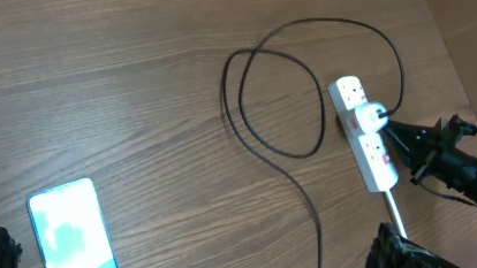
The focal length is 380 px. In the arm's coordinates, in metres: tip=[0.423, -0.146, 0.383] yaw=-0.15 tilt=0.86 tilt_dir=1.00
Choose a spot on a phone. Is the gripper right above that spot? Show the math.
Phone: pixel (74, 242)
Going straight down, the gripper lands at: (52, 236)
Error right in the image ≈ 0.025 m
Error up in the image ≈ -0.006 m
Image right, in the arm's axes = (cos(yaw), sin(yaw)) = (cos(-0.15), sin(-0.15)) = (0.989, -0.149)
Image up, in the arm's axes = (-sin(yaw), cos(yaw)) = (0.149, 0.989)
Move = error right × image right + error up × image up = 0.025 × (0.989, -0.149) + (-0.006) × (0.149, 0.989) = (0.024, -0.010) m
Goal = tip + move = (0.423, -0.146) + (0.024, -0.010) = (0.447, -0.156) m
Length of the move = √(0.024² + (-0.010)²) = 0.026 m
Lined up (within 0.02 m)? 0.026 ≥ 0.02, so no
